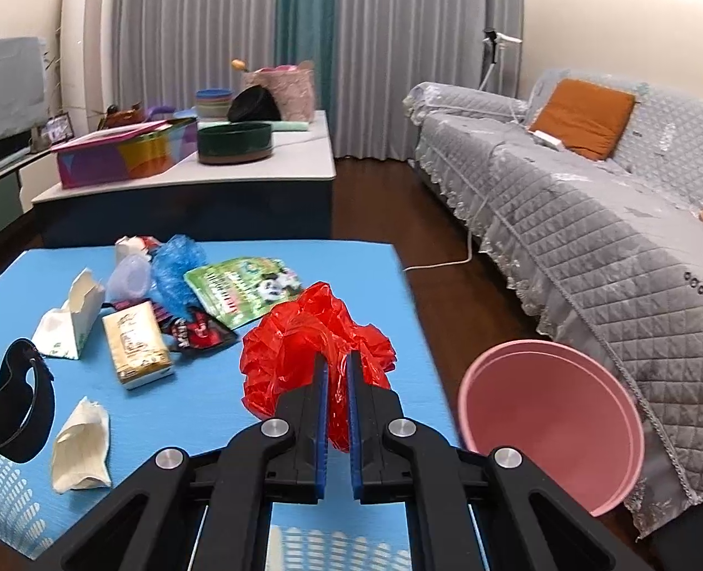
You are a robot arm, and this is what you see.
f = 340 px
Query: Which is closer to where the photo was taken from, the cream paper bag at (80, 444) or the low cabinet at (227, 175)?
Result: The cream paper bag.
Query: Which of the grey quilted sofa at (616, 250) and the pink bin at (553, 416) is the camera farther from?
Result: The grey quilted sofa.
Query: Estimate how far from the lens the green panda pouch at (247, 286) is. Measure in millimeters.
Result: About 382 mm.
